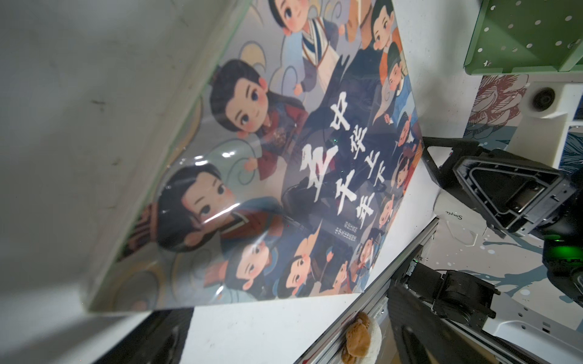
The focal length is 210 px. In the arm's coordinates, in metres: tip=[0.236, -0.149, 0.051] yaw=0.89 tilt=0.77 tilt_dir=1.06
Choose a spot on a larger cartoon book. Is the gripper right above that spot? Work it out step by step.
Larger cartoon book: at (270, 207)
Going straight down, the gripper lands at: (267, 276)
Gap right in the picture ~ 0.002 m
Gap up in the picture ~ 0.036 m
Picture right, in the arm's axes = (cos(yaw), sin(yaw)) = (cos(0.89), sin(0.89)) = (0.629, 0.777)
Picture up, in the arm's axes = (-sin(yaw), cos(yaw)) = (-0.777, 0.629)
Move = gap right * picture right + gap up * picture up = 0.002 * (0.629, 0.777) + 0.036 * (-0.777, 0.629) = (-0.027, 0.024) m
Target = tip + move = (0.236, -0.149) + (-0.027, 0.024) = (0.209, -0.125) m
Length of the move = sqrt((-0.027)**2 + 0.024**2) = 0.036 m
Lined up (within 0.02 m)? 0.036 >= 0.02, so no
